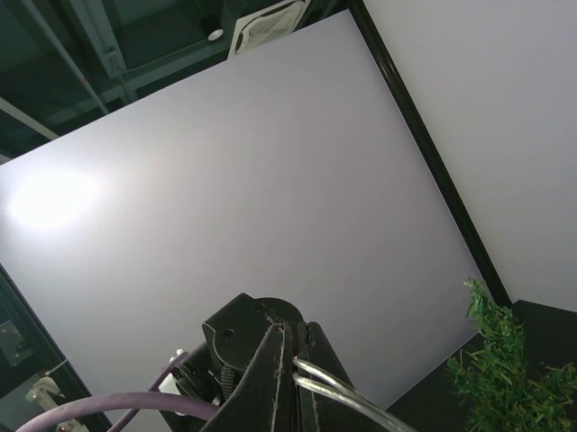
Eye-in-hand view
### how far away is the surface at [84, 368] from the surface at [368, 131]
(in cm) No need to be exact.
That's roughly 87 cm.

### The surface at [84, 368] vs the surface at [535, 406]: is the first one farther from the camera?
Yes

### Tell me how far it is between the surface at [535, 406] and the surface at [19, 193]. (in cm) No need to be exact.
About 89 cm.

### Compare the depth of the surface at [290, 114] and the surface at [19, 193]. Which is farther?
Farther: the surface at [290, 114]

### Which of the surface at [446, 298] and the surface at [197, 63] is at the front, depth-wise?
That would be the surface at [446, 298].

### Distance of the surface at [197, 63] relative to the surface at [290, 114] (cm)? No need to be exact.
336 cm

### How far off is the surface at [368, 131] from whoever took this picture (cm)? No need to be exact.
Around 94 cm.

